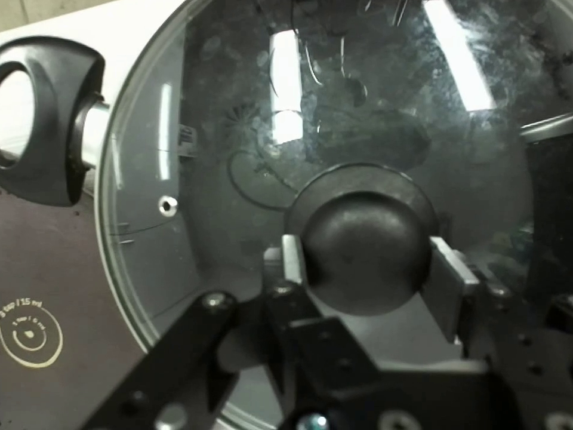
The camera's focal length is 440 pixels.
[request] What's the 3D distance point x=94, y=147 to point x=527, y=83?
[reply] 196 mm
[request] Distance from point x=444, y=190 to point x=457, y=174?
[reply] 8 mm
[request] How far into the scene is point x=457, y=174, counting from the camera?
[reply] 183 mm
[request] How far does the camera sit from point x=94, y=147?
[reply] 217 mm
